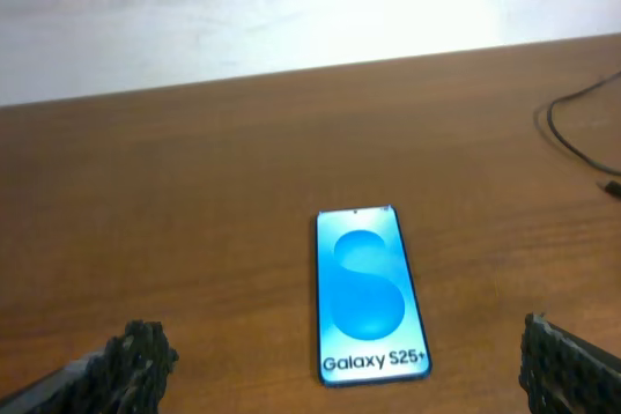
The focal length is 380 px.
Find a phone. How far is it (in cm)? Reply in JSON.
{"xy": [374, 347], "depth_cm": 25.7}
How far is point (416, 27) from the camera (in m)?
0.58
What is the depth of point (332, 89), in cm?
54.2
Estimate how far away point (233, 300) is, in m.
0.30
